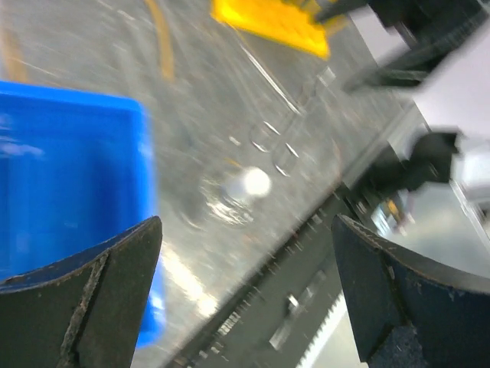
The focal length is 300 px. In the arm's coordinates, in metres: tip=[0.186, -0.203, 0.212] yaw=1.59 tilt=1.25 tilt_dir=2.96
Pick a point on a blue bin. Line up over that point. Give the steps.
Blue bin: at (77, 179)
Spot straight below the gripper: (146, 255)
Error right in the image ≈ -0.076 m
Error up in the image ≈ 0.067 m
Image right, in the arm's axes = (cos(yaw), sin(yaw)) = (cos(1.59), sin(1.59)) = (-0.019, 1.000)
Image up, in the arm's axes = (-sin(yaw), cos(yaw)) = (-1.000, -0.019)
Move = error right * image right + error up * image up = -0.076 * (-0.019, 1.000) + 0.067 * (-1.000, -0.019) = (-0.066, -0.077) m
New position = tip + move = (0.186, -0.203) + (-0.066, -0.077) = (0.120, -0.280) m
Length of the move = sqrt((-0.066)^2 + (-0.077)^2) = 0.101 m
Lined up before the move (within 0.02 m)? 0.101 >= 0.02, so no
